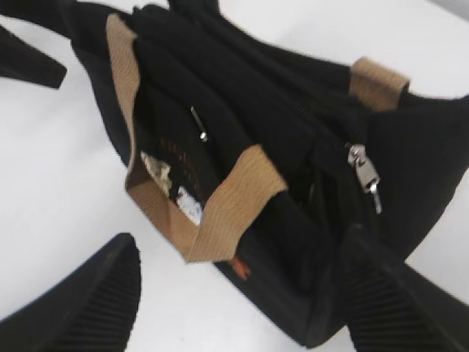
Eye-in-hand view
gripper advance to level with the bag near (228, 199): 94 millimetres
the bag near (228, 199) left-right offset: 5 millimetres to the left
